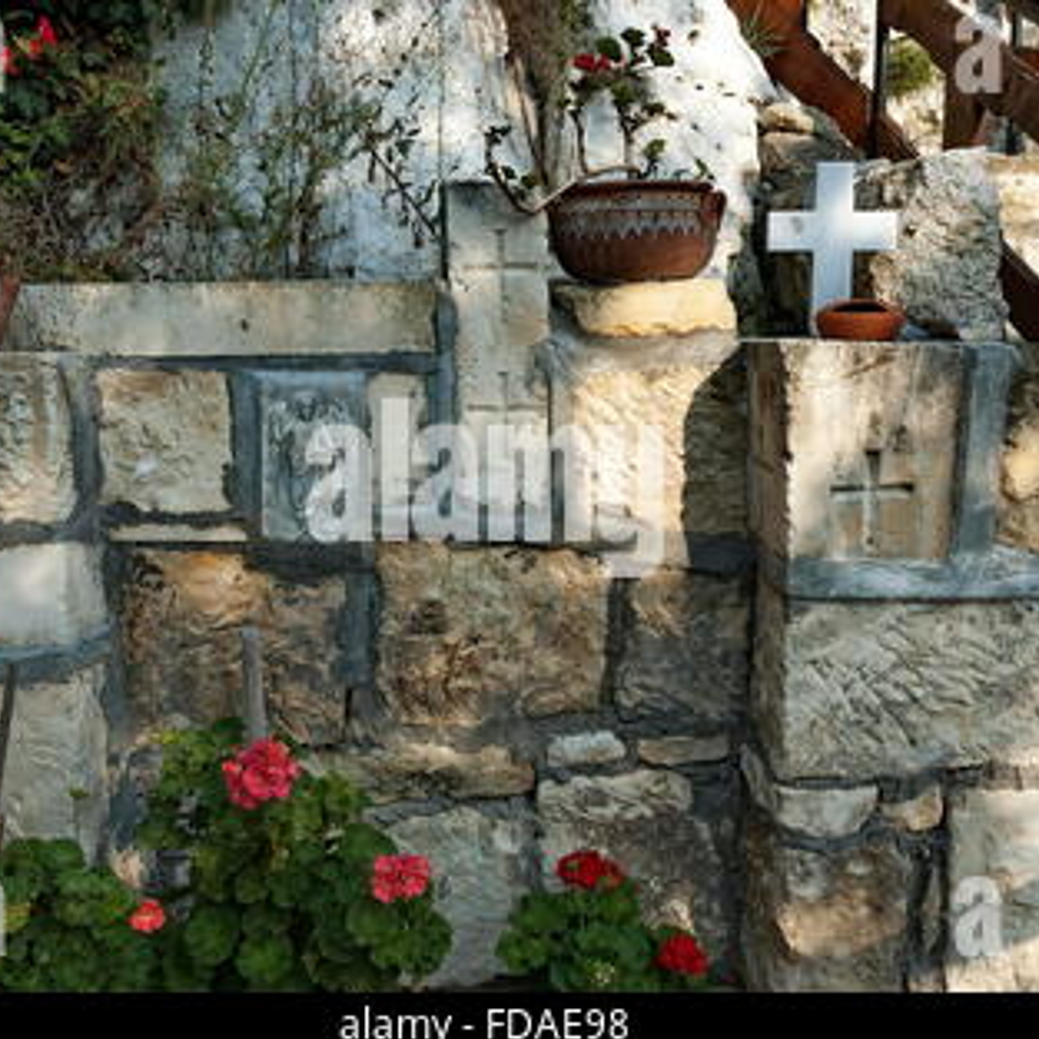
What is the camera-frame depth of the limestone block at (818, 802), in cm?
178.1
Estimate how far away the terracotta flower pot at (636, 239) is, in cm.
181.7
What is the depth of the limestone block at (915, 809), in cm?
180.6
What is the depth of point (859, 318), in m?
1.770
